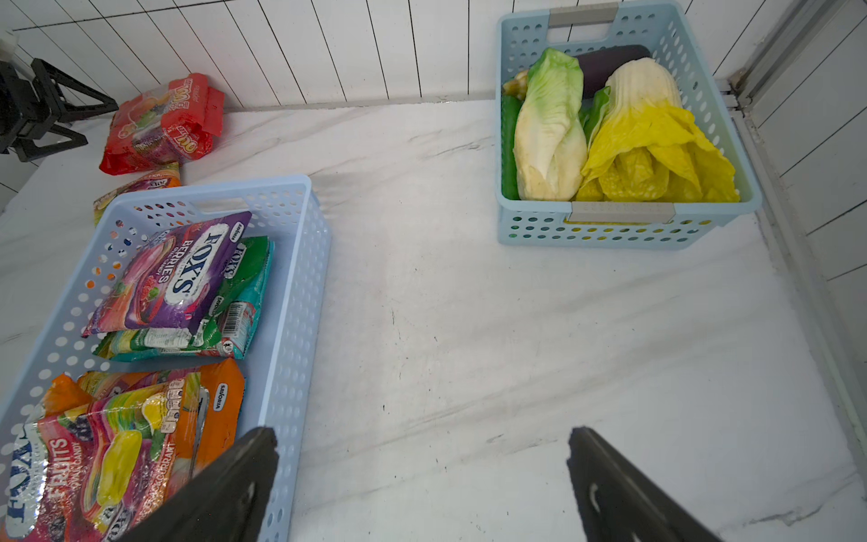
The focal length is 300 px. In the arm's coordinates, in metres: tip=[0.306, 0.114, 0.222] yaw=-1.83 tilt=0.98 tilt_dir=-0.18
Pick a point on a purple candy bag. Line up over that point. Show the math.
Purple candy bag: at (164, 292)
Going straight down, the gripper lands at: (451, 451)
Gap right in the image: about -0.277 m
Gap up in the image: about 0.126 m
Image right, in the arm's axes = (cos(yaw), sin(yaw)) = (cos(-1.83), sin(-1.83)) = (-0.256, -0.967)
Image up, in the arm's axes = (-sin(yaw), cos(yaw)) = (0.967, -0.256)
Move = gap right * image right + gap up * image up = -0.277 * (-0.256, -0.967) + 0.126 * (0.967, -0.256) = (0.193, 0.236) m
Target = tip + move = (0.306, 0.114) + (0.193, 0.236) = (0.499, 0.350) m
Length of the move = sqrt(0.193^2 + 0.236^2) = 0.305 m
Lined up before the move (within 0.02 m)? 0.305 >= 0.02, so no
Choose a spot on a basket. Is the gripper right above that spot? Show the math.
Basket: at (660, 226)
Going straight down, the gripper lands at: (451, 451)
Gap right in the image: about 0.205 m
Gap up in the image: about 0.170 m
Image right, in the arm's axes = (cos(yaw), sin(yaw)) = (cos(-1.83), sin(-1.83)) = (-0.256, -0.967)
Image up, in the arm's axes = (-sin(yaw), cos(yaw)) = (0.967, -0.256)
Move = gap right * image right + gap up * image up = 0.205 * (-0.256, -0.967) + 0.170 * (0.967, -0.256) = (0.112, -0.242) m
Target = tip + move = (0.306, 0.114) + (0.112, -0.242) = (0.418, -0.128) m
Length of the move = sqrt(0.112^2 + (-0.242)^2) = 0.267 m
Lined up (within 0.02 m)? 0.267 >= 0.02, so no
